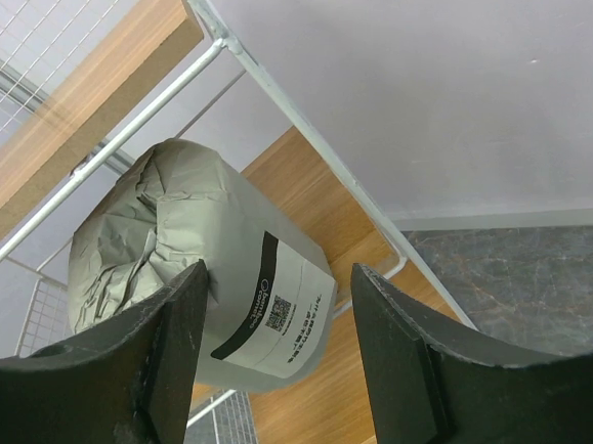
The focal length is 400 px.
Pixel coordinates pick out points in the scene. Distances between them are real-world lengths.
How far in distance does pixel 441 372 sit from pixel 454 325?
0.077 feet

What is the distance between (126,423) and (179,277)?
6.0 centimetres

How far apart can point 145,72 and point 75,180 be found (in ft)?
0.16

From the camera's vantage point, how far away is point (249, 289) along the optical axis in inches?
6.45

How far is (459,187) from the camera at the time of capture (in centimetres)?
48.3

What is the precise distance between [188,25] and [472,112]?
32.9cm

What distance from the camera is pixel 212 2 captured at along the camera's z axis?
0.36 m

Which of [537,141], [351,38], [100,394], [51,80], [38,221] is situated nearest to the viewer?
[100,394]

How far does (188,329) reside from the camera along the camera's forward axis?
0.12m

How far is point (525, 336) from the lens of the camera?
39.9 centimetres

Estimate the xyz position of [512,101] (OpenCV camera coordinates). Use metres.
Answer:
(0.193, -0.108, 0.359)

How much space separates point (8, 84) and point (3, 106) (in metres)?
0.04

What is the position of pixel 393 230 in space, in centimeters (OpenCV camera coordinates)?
(5.2, 0.5, 21.7)

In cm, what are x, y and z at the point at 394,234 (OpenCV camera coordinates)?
(5.3, 0.7, 21.9)

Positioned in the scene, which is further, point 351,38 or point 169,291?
point 351,38

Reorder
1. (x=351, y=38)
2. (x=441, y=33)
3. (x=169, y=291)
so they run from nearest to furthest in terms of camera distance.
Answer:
(x=169, y=291)
(x=441, y=33)
(x=351, y=38)

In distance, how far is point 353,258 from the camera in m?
0.24

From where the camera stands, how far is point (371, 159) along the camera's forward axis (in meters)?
0.49

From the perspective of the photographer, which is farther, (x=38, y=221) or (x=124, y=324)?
(x=38, y=221)

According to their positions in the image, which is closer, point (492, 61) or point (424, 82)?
point (492, 61)

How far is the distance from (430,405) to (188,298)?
7.4 cm

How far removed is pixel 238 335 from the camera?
0.541ft

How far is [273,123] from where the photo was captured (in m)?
0.48
